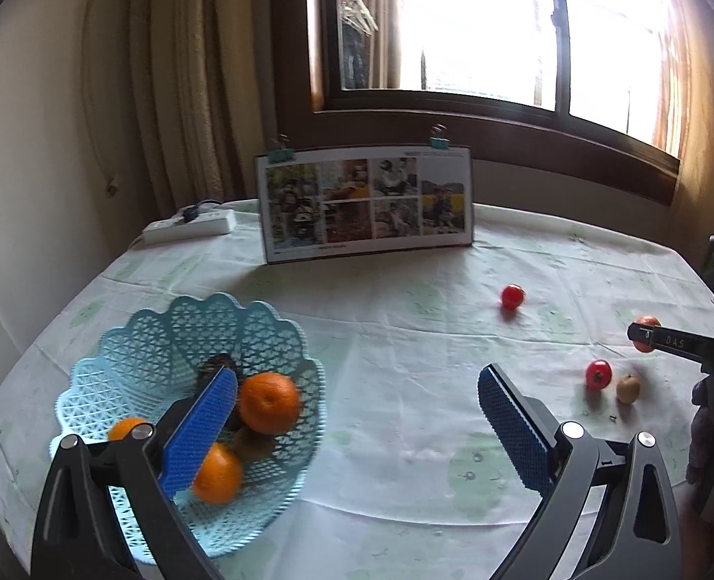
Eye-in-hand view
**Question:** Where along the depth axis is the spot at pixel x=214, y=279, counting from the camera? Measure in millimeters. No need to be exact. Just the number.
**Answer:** 363

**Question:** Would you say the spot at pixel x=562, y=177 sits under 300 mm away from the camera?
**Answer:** No

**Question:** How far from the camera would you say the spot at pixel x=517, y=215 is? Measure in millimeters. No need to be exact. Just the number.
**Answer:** 461

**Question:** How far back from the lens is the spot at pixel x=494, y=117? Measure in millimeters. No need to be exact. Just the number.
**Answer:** 693

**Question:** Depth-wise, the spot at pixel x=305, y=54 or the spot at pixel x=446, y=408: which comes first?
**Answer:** spot at pixel x=446, y=408

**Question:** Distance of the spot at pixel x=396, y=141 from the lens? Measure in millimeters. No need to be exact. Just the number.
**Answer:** 720

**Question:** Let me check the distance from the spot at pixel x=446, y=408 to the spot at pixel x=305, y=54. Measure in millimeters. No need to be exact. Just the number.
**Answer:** 844

